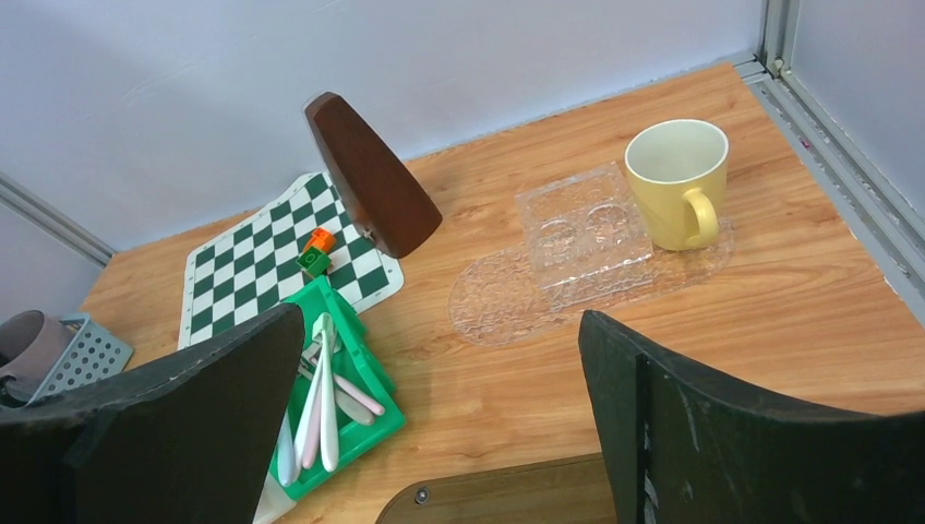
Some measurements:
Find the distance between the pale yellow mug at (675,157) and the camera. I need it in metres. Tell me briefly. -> In camera coordinates, the pale yellow mug at (675,157) has a depth of 0.431 m.
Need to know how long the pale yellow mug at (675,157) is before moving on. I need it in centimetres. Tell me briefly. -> End to end, the pale yellow mug at (675,157) spans about 11.8 cm.
